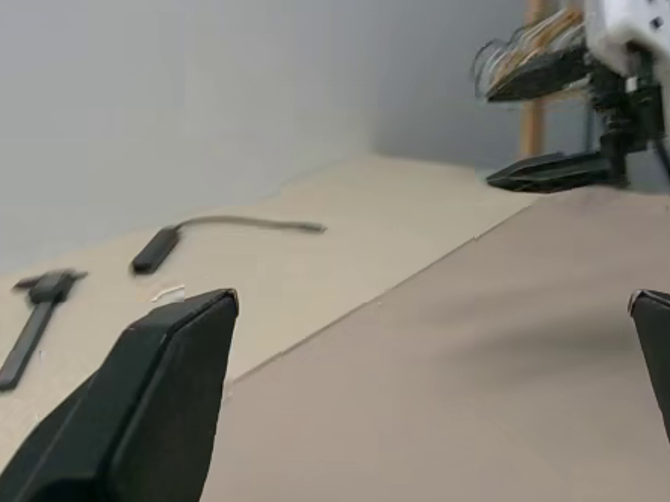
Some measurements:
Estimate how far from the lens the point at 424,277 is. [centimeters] 56.6 centimeters
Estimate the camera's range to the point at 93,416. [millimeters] 66 millimeters
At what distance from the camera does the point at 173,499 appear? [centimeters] 7.3 centimeters
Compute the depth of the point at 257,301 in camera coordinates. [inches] 21.1 inches
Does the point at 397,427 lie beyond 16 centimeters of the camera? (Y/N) Y
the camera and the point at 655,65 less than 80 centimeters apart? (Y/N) Y
